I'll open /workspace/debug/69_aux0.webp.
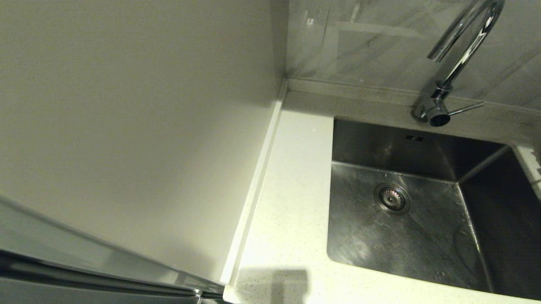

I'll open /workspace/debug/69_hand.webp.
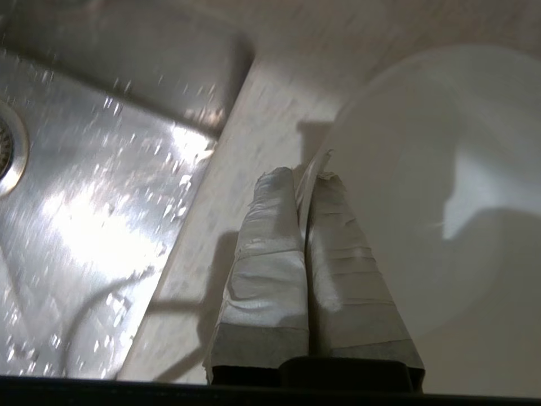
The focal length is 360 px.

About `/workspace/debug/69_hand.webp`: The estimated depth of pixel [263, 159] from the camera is 17.4 cm.
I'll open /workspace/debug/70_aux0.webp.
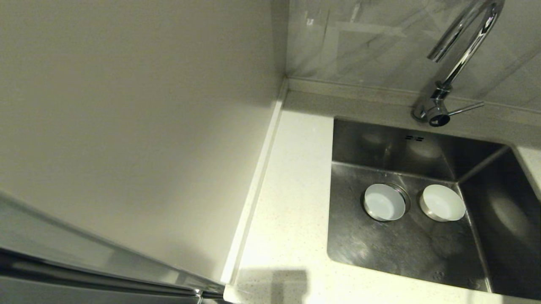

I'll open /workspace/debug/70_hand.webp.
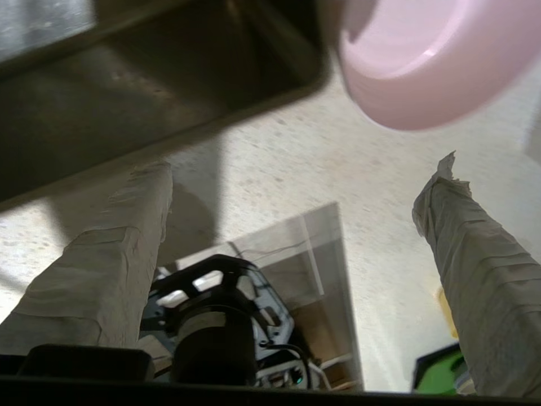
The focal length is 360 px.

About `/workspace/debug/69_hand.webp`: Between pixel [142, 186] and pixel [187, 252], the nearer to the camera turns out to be pixel [187, 252].
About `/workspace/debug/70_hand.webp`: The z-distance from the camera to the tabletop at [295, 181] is 27.0 cm.
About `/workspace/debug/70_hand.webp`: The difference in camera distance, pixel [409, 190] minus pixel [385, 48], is 8.5 cm.
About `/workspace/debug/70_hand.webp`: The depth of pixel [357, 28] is 21.2 cm.
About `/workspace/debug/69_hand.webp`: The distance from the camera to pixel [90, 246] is 36.2 cm.
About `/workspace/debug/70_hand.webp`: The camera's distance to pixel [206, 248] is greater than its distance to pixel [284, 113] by 5.8 cm.
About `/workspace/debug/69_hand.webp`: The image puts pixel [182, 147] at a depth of 37.0 cm.
